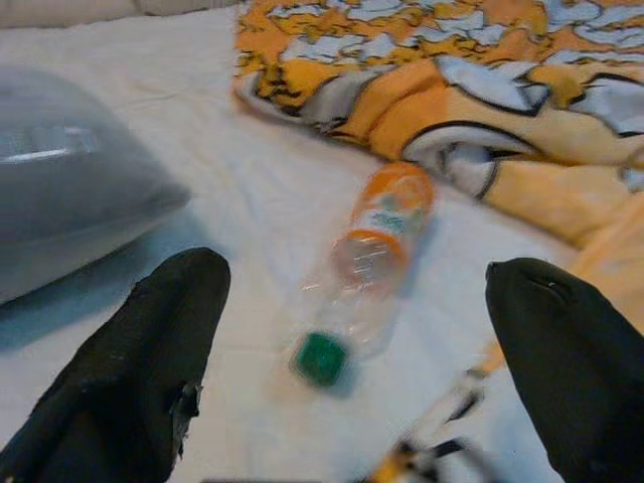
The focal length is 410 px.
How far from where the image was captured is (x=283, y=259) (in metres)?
0.33

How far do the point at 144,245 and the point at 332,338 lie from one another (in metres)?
0.19

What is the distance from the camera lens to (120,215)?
0.27m

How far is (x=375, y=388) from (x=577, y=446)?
0.18 metres

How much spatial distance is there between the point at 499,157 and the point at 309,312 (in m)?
0.20

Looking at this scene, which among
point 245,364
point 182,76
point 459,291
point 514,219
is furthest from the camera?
point 182,76

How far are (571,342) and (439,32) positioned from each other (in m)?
0.73

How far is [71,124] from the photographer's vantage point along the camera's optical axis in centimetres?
25.9

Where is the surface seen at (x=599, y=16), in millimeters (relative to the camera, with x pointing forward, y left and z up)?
(700, -472, 387)

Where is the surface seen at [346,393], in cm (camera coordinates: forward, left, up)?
(24.0, -1.2, -9.1)

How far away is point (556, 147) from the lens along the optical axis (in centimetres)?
32.2

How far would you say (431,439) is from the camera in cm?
20.5

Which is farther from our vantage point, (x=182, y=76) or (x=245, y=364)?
(x=182, y=76)

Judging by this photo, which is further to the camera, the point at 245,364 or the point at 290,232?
the point at 290,232

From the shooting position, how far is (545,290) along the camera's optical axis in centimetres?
7.7

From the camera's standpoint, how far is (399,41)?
0.64 metres

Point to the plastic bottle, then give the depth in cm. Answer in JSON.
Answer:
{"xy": [367, 272], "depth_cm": 27.3}

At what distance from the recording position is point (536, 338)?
0.259ft
